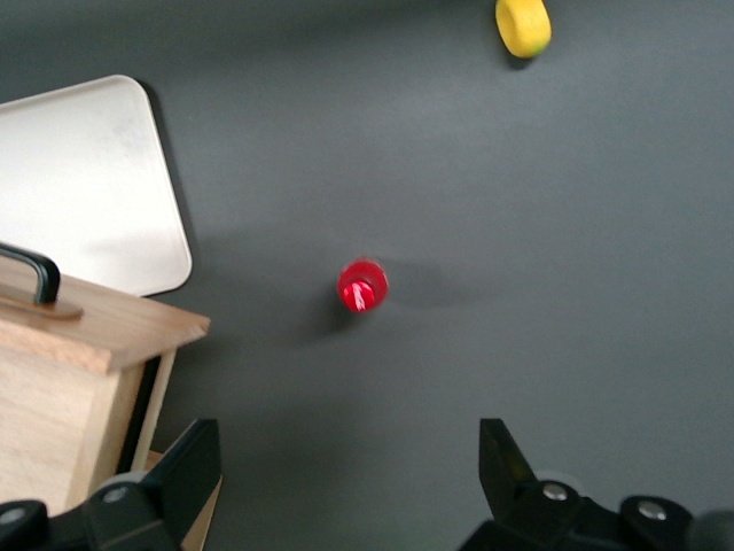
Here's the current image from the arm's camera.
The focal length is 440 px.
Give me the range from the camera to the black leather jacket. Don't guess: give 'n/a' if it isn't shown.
n/a
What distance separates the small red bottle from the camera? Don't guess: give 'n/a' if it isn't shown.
15.3 inches.
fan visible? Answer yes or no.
No.
